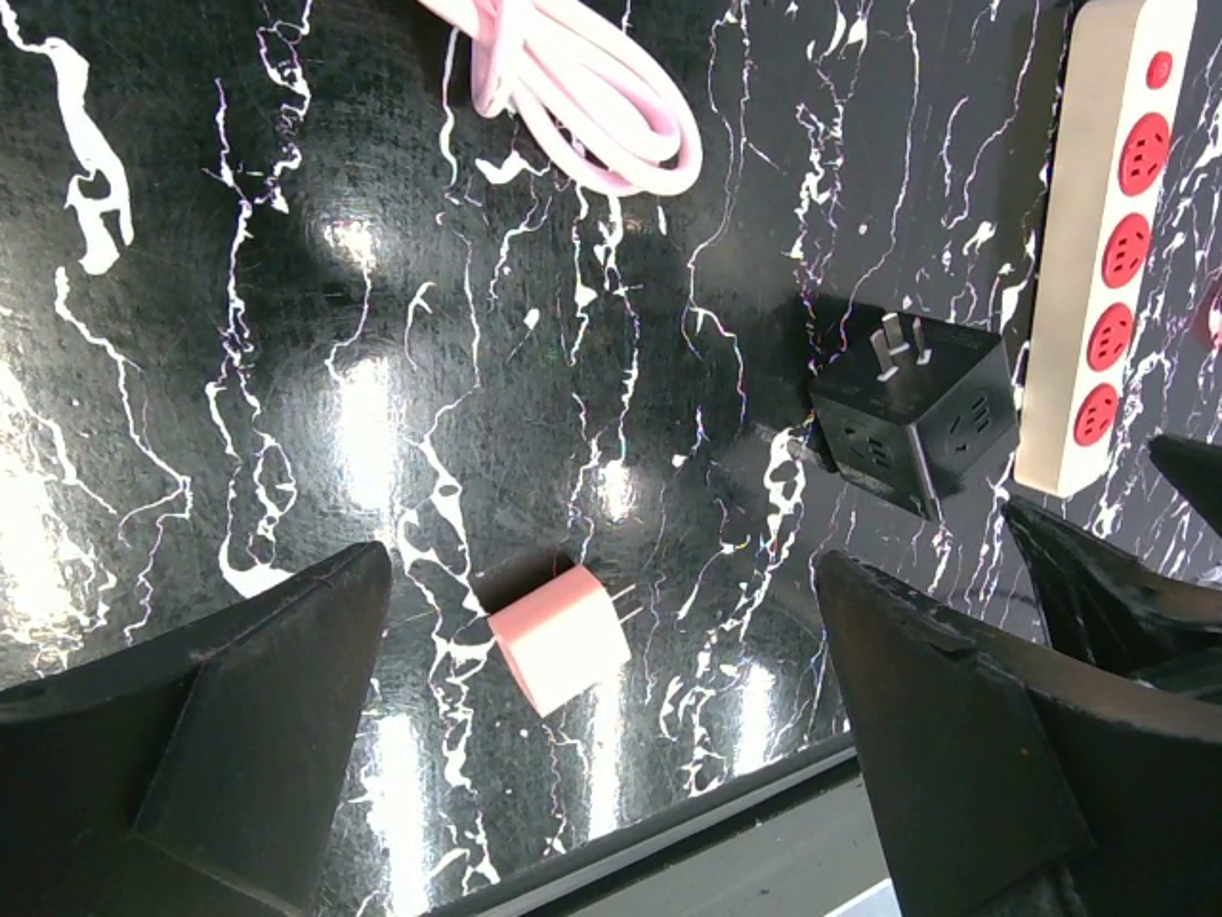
Does hugging the left side of the frame give less or more clearance from the black socket cube at (x=913, y=405) than hugging the right side?
Answer:
More
Suppose the black socket cube at (x=913, y=405) gets bumped leftward in the photo. Does that move it toward the centre?
Answer:
Yes
If a cursor that belongs on the power strip sat on the small pink-and-white block at (x=562, y=640) instead, which way would it be off, right or left?
Answer:
Left
Which of the small pink-and-white block at (x=562, y=640) or the power strip would come nearer the other if slid leftward in the camera's view?
Answer:
The power strip
